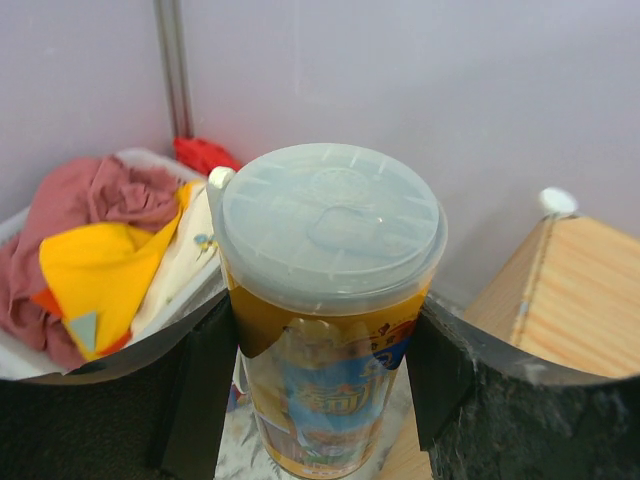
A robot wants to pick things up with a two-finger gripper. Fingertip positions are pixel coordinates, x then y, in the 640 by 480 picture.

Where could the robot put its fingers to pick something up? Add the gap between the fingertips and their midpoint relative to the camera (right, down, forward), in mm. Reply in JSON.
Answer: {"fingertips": [[77, 336], [108, 309]], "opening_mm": 43, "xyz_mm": [-270, 92, 455]}

